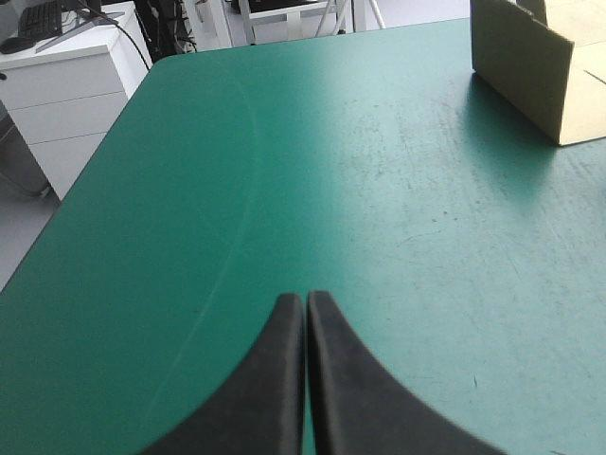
Give me the depth of the box @ (530, 67). Reply in plain English.

The box @ (530, 67) sits about 44.9 cm away.

What's the distance between the box @ (530, 67) and the surface at (350, 15)? Reply in plain English.

Around 213.5 cm, point to point.

Report the depth value at the surface at (350, 15). Reply in plain English.

Approximately 241.3 cm.

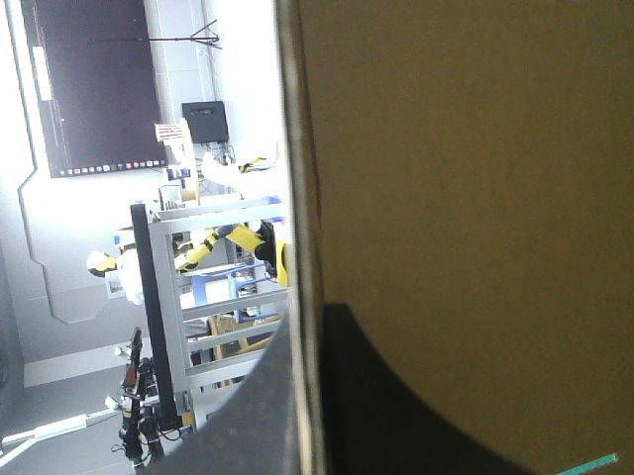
Give me the depth of the surface at (63, 340). Reply in plain English.

The surface at (63, 340) sits about 508.1 cm away.

What's the distance between the surface at (41, 138) and the surface at (151, 130)? Reply in plain English.

Around 100.6 cm, point to point.

Report the depth value at the surface at (75, 231). Reply in plain English.

Approximately 494.9 cm.

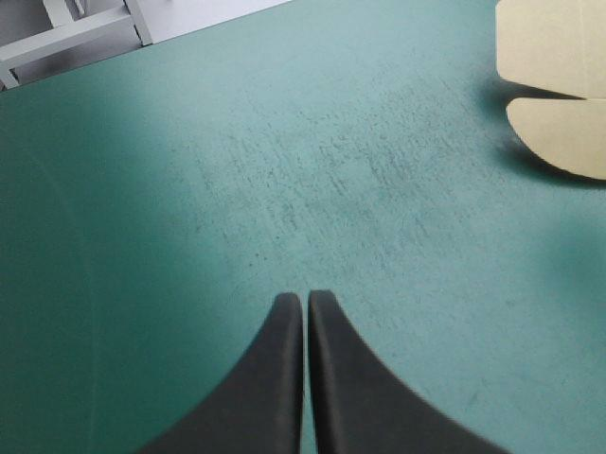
Give me the depth of the box @ (560, 141). Reply in plain English.

The box @ (560, 141) sits about 53.0 cm away.

What's the distance between the box @ (560, 141) and the surface at (289, 222)? Reply in plain English.

Around 31.7 cm, point to point.

Report the depth value at the surface at (188, 301). Reply in plain English.

Approximately 48.1 cm.

